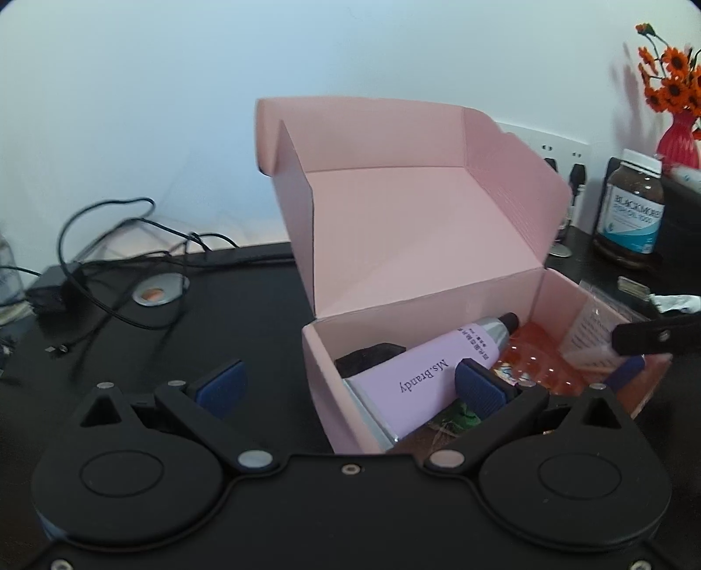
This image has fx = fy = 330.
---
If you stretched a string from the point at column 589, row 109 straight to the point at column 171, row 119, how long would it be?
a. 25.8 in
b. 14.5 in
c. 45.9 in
a.
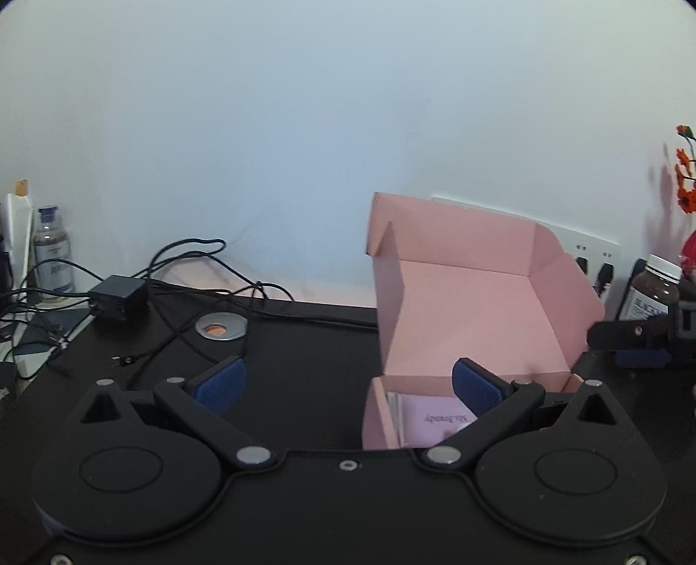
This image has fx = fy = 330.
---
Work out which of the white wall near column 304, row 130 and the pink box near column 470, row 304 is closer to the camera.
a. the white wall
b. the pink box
b.
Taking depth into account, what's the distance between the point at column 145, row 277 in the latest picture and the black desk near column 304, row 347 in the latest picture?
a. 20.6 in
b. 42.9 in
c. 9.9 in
c.
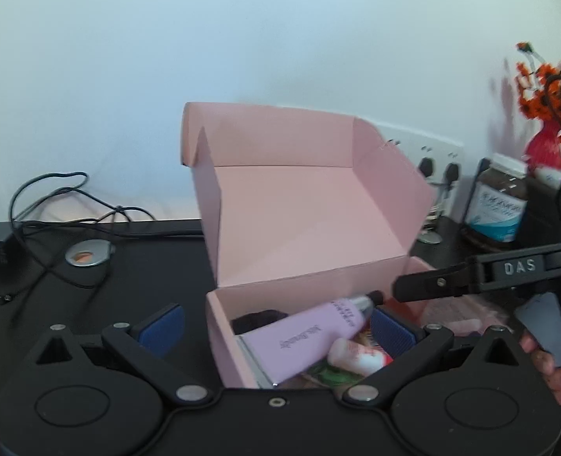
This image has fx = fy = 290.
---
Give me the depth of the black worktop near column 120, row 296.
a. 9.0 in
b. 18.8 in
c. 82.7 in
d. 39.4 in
a.
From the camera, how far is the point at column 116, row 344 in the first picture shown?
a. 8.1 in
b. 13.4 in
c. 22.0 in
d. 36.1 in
a.
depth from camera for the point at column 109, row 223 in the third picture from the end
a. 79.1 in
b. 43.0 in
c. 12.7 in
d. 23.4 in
c.
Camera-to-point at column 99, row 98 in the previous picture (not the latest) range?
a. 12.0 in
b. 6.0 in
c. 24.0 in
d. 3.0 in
a.
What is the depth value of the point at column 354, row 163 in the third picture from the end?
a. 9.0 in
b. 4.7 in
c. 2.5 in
a.
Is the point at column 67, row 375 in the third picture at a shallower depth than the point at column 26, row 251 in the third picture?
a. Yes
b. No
a.
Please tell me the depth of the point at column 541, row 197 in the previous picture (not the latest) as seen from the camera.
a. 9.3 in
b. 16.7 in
b.
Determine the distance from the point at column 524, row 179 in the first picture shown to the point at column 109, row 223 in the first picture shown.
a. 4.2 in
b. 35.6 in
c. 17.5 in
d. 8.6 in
c.
